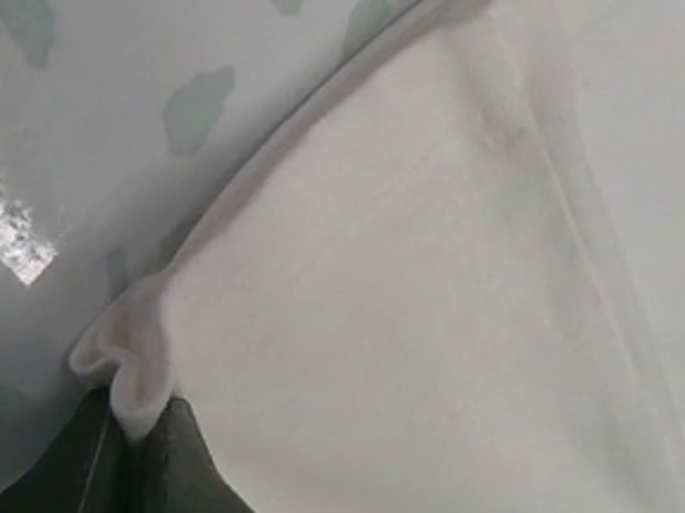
What distance is the spot at pixel (x=457, y=158) from the camera at? (Unit: centimetres) Answer in a sentence.
=> The camera sees the spot at pixel (x=457, y=158) at a depth of 18.1 cm.
What distance is the spot at pixel (x=249, y=471) from the camera at? (Unit: centimetres) Answer in a sentence.
=> The camera sees the spot at pixel (x=249, y=471) at a depth of 16.6 cm.
What distance is the spot at pixel (x=328, y=359) from the camera at? (Unit: centimetres) Answer in a sentence.
=> The camera sees the spot at pixel (x=328, y=359) at a depth of 17.2 cm.
What distance is the spot at pixel (x=115, y=8) from the camera at? (Unit: centimetres) Answer in a sentence.
=> The camera sees the spot at pixel (x=115, y=8) at a depth of 13.5 cm.
What distance is the spot at pixel (x=187, y=113) from the camera at? (Unit: centimetres) Answer in a sentence.
=> The camera sees the spot at pixel (x=187, y=113) at a depth of 14.6 cm.
What distance is the spot at pixel (x=51, y=79) from the camera at? (Unit: centimetres) Answer in a sentence.
=> The camera sees the spot at pixel (x=51, y=79) at a depth of 13.1 cm.
How far away does the spot at pixel (x=299, y=199) sit from the point where this was shot? (Unit: centimetres) Answer in a sentence.
=> The range from the camera to the spot at pixel (x=299, y=199) is 16.0 cm.
